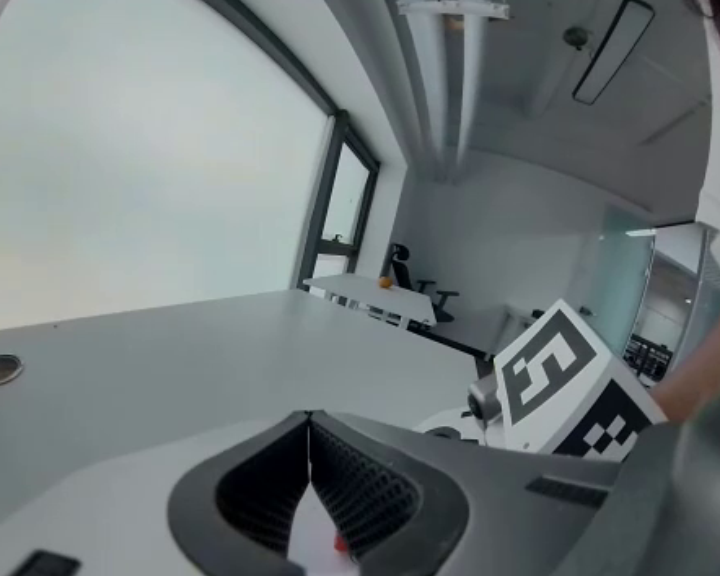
Q: Which is nearer to us in this shot, the point at (230,82) or the point at (318,158)?
A: The point at (230,82)
Q: Pick the nearer of the point at (101,415) and the point at (287,166).
A: The point at (101,415)
Q: Estimate depth: the point at (176,371).
A: 243 mm
Q: Is it more than 840 mm from the camera to the point at (336,160)? Yes or no?
A: Yes
Q: What's the range from the camera to the point at (204,231)?
A: 804 mm
